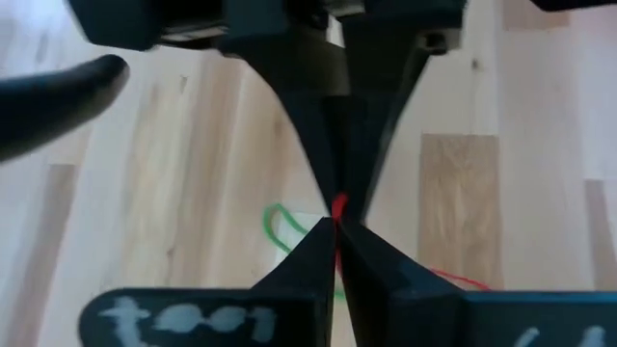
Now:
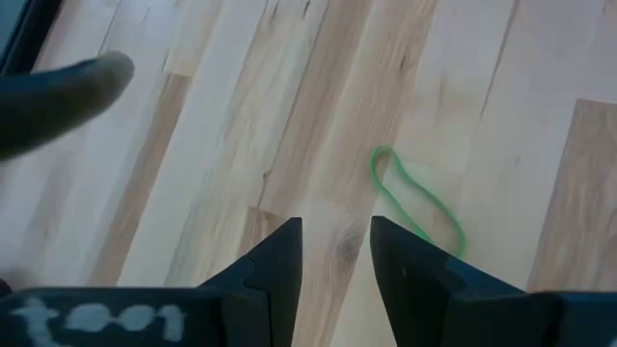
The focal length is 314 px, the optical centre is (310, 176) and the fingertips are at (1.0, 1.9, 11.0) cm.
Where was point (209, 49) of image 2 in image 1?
[94, 135]
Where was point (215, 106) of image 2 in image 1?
[108, 191]
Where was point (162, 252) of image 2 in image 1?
out of view
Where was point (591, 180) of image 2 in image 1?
[444, 200]
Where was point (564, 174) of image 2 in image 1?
[424, 199]
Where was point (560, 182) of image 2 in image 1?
[422, 206]
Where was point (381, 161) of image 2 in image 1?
[274, 217]
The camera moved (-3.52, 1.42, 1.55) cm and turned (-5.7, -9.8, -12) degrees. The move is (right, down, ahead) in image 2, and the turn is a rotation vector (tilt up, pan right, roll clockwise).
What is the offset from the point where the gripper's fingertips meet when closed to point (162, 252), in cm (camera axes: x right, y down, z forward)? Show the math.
Same point in image 1: out of view, so can't triangulate
Depth ~ 23.8 cm
Right of the camera = (x - centre x) * depth / focal length = (162 - 310) * 23.8 / 314 = -11.2 cm
Down from the camera = (y - centre y) * depth / focal length = (252 - 176) * 23.8 / 314 = 5.8 cm
Offset = (right, down, depth) - fingertips = (-11.2, 5.8, 23.8) - (1.0, 1.9, 11.0) = (-12.2, 3.9, 12.8) cm
Is that point where the fingertips would close? no
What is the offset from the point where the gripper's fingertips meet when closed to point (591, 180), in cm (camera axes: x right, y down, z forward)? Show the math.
Same point in image 1: (444, 200)
Lens distortion: small
Corrected for the turn = (444, 200) rotated by (5.7, 9.8, 12) degrees = (506, 205)
Shift in x = 506 - 591 = -85 px
Pixels from centre = 506 - 310 = 196 px
Depth = (focal length * move right - pixels from centre * move ahead) / shift = (314 * (-3.52) - 196 * 1.55) / (-85) = (-1105.28 - 303.8) / (-85) = -1409.08 / (-85) = 16.6 cm
Right of the camera ~ 15.1 cm
Down from the camera ~ 0.2 cm
Offset = (right, down, depth) - fingertips = (15.1, 0.2, 16.6) - (1.0, 1.9, 11.0) = (14.1, -1.7, 5.6) cm
Is that point where the fingertips would close? no
